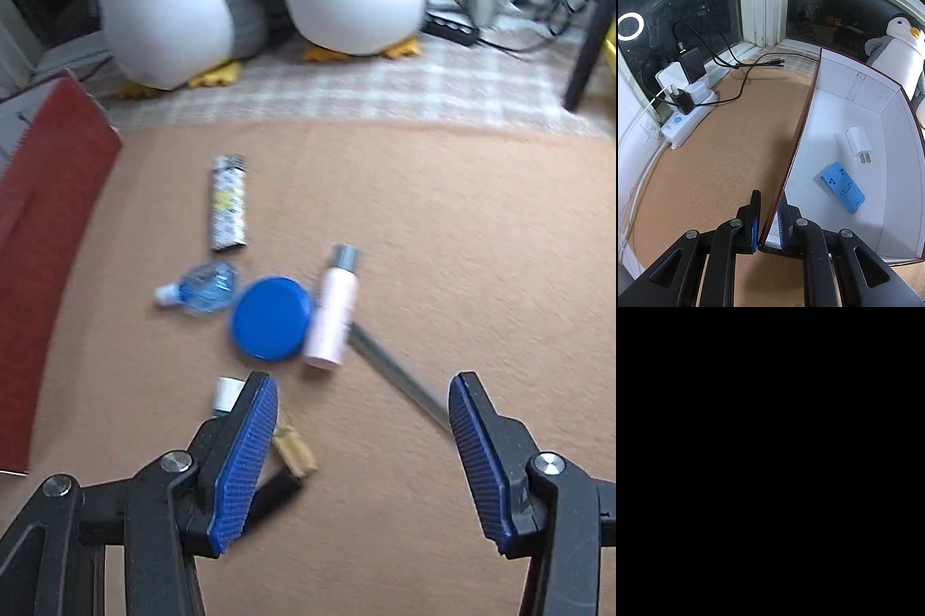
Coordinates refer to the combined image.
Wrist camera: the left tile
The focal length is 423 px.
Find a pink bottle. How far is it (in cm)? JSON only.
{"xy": [333, 308], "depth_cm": 22.6}
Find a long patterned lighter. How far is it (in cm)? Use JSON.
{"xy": [227, 202], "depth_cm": 28.0}
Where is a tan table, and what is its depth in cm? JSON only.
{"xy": [564, 277], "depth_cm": 23.4}
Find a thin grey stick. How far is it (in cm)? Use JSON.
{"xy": [400, 380], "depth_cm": 22.2}
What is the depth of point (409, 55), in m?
0.342
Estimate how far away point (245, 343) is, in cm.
23.0
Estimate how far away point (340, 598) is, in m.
0.173
